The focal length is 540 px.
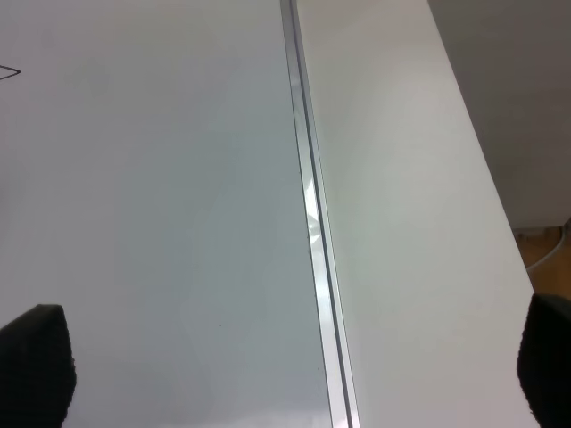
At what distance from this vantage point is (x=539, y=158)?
3.451 ft

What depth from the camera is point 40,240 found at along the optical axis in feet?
1.367

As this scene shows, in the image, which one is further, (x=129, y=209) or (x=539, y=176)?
(x=539, y=176)

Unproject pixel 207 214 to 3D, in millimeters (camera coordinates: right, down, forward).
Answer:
(-66, 0, 444)

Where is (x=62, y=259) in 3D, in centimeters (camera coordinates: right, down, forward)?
(-16.8, 3.3, 40.9)

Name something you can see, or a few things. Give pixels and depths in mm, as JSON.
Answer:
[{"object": "notes", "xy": [8, 71], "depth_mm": 520}]

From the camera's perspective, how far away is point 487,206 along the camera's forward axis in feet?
1.574

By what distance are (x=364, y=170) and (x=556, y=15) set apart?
1.580 ft

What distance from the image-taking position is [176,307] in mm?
396

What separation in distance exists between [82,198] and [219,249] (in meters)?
0.121

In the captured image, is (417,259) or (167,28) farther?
(167,28)

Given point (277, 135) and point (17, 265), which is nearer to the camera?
point (17, 265)

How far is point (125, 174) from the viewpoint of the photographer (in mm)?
460

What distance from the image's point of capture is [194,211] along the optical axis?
1.457 feet

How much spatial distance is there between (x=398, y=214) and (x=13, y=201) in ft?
1.028

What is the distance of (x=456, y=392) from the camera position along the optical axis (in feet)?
1.244

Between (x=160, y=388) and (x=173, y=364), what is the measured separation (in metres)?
0.018

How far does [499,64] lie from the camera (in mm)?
851
